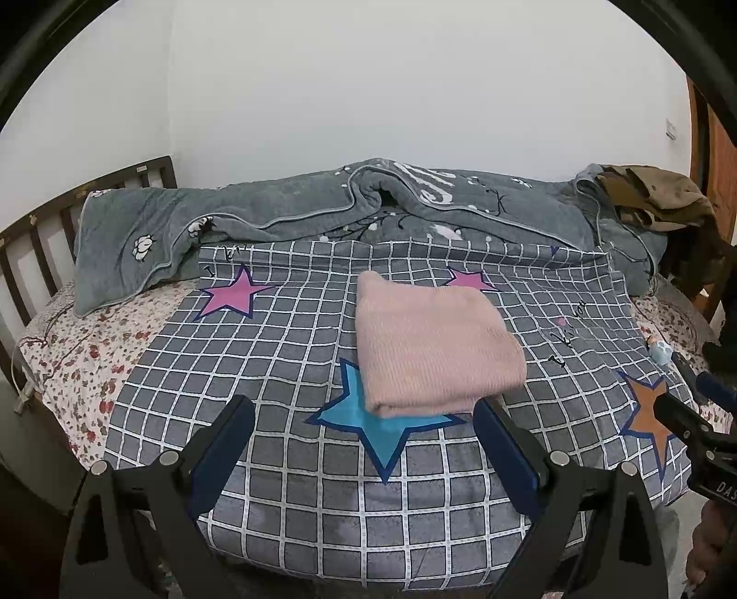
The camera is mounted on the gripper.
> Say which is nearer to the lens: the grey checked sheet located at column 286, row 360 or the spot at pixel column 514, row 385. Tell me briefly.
The spot at pixel column 514, row 385, I think.
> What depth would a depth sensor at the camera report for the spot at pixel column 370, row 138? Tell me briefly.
It's about 0.808 m away.
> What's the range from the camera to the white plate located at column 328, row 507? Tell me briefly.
I can't answer that: there isn't a white plate in the photo.
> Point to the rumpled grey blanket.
column 323, row 208
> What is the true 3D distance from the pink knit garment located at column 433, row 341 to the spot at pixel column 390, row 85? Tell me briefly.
About 0.871 m apart.
